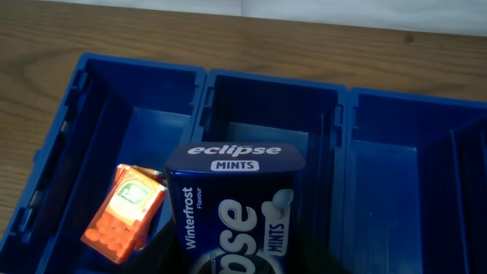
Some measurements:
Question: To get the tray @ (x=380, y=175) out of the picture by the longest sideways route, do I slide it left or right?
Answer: left

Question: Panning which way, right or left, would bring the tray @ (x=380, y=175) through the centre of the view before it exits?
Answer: right

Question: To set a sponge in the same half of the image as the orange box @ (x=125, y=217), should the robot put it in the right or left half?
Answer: left

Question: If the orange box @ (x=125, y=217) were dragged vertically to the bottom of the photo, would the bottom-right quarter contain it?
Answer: no

